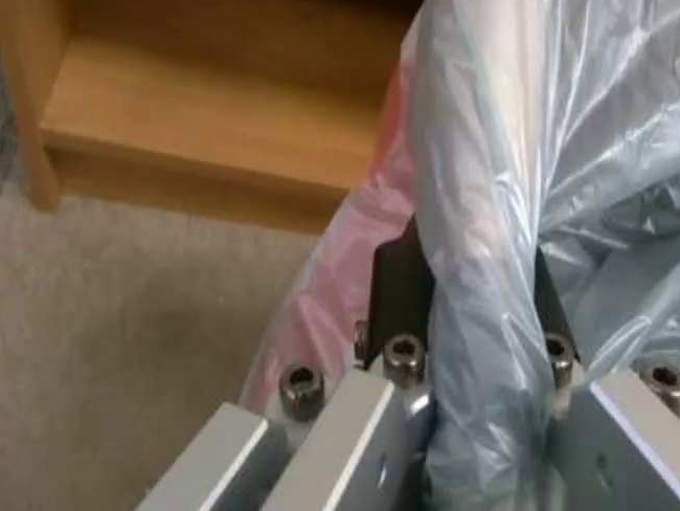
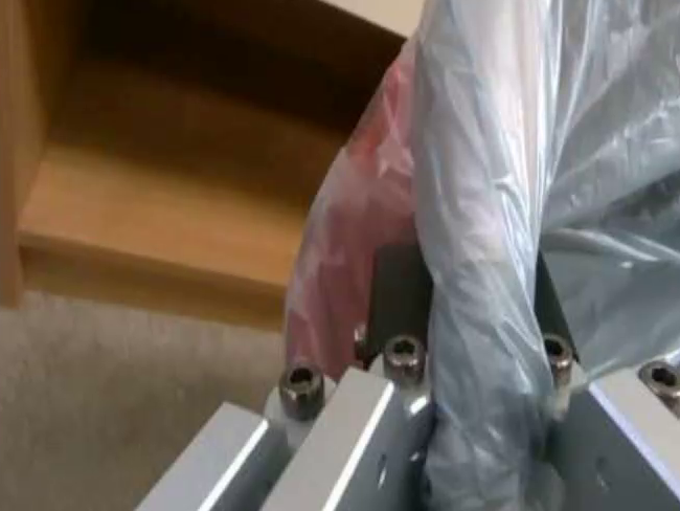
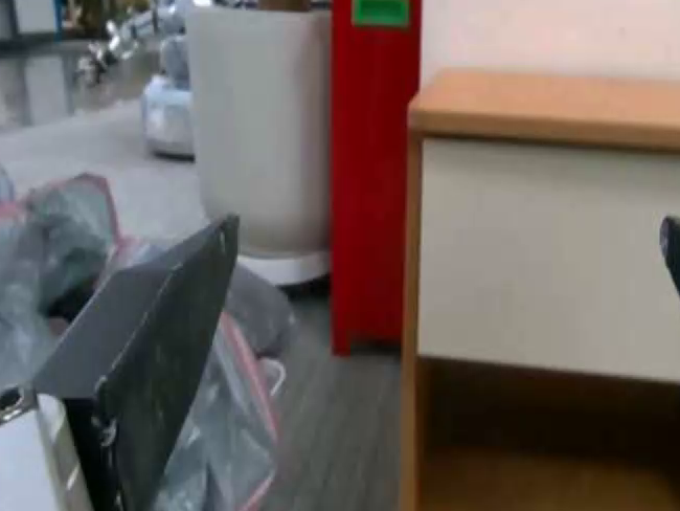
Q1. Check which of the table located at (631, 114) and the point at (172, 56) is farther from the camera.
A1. Given the table located at (631, 114) and the point at (172, 56), the farther one from the lens is the point at (172, 56).

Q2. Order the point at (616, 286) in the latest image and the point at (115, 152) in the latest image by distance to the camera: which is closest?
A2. Between the point at (616, 286) in the latest image and the point at (115, 152) in the latest image, the one closer to the camera is the point at (616, 286) in the latest image.

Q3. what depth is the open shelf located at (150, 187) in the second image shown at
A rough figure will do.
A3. Measured from the camera, the open shelf located at (150, 187) in the second image shown is 46 cm away.

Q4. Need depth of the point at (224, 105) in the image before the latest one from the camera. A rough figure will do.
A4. In camera coordinates, the point at (224, 105) in the image before the latest one has a depth of 55 cm.

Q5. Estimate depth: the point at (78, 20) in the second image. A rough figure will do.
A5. As far as I can tell, the point at (78, 20) in the second image is 48 cm from the camera.

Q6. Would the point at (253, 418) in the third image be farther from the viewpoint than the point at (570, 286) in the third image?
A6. yes

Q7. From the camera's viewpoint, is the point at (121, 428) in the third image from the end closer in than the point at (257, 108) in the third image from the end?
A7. yes

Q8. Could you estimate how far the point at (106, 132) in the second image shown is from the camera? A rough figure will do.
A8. The range from the camera to the point at (106, 132) in the second image shown is 48 cm.

